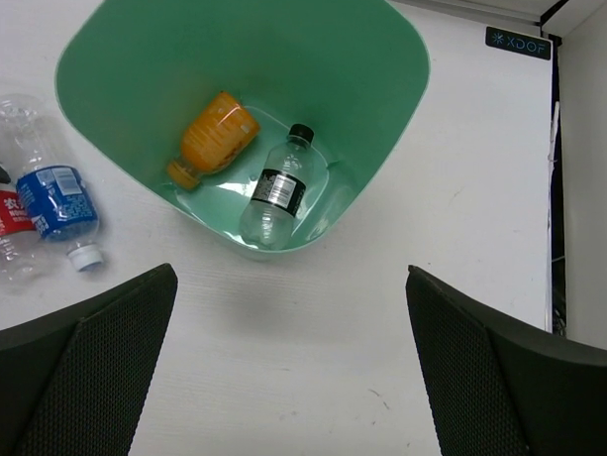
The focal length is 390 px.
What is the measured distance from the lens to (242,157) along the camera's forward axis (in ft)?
1.624

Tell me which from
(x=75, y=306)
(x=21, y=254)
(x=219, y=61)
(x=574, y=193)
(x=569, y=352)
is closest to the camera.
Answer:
(x=569, y=352)

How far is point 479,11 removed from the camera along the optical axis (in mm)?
597

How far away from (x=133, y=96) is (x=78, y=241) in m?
0.203

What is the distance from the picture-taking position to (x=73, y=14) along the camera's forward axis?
0.511 metres

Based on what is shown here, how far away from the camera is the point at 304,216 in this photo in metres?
0.502

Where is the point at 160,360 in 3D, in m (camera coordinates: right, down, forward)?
(-0.169, 0.157, 0.456)

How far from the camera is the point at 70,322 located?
9.0cm

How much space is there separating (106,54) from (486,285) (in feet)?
1.654

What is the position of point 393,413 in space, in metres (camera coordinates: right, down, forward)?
(0.113, 0.232, 0.479)

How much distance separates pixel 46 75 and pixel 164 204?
0.743 feet

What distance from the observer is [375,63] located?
1.075ft

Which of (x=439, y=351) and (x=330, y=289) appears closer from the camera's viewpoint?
(x=439, y=351)

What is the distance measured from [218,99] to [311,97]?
106mm

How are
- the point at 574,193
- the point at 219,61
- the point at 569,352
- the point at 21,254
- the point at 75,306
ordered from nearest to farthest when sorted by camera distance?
the point at 569,352, the point at 75,306, the point at 219,61, the point at 21,254, the point at 574,193

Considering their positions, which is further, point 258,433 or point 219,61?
point 258,433

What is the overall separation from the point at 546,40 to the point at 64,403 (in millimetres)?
758

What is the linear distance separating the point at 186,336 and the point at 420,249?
319 mm

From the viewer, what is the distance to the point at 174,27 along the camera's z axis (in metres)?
0.318

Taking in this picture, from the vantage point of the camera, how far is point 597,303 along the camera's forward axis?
529mm

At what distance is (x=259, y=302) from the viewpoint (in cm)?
48.1

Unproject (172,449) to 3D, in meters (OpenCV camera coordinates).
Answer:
(-0.151, 0.256, 0.443)

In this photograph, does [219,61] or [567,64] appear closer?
[219,61]
